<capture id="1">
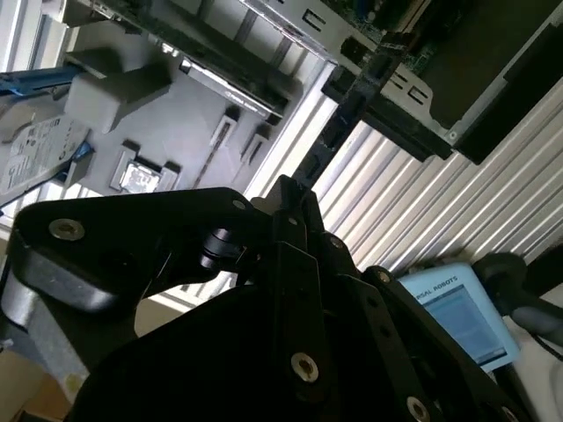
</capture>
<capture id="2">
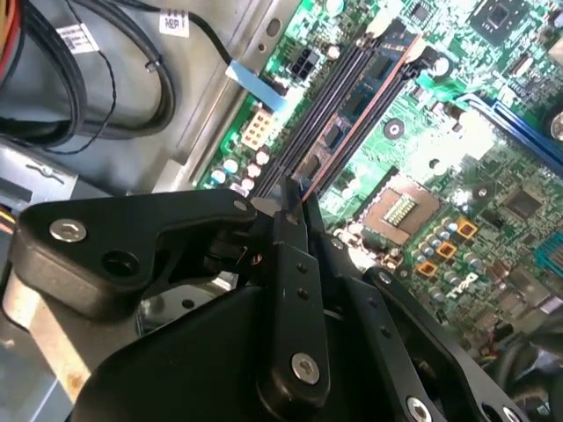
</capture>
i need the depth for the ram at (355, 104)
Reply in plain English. Around 0.186 m.
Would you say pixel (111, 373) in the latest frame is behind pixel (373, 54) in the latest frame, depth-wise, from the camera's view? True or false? false
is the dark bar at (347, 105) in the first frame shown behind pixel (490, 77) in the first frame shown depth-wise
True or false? false
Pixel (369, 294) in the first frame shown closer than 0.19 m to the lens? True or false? true
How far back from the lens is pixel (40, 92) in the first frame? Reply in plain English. That's 0.239 m.
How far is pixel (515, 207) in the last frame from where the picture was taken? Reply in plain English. Around 0.224 m.
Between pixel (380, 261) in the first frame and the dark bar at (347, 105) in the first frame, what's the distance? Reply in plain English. Looks like 0.341 m.
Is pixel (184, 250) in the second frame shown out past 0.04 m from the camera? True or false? true
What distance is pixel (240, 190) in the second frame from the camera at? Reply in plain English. Somewhere near 0.206 m.
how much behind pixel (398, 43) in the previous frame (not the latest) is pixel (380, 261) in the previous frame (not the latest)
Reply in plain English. About 0.314 m further away.
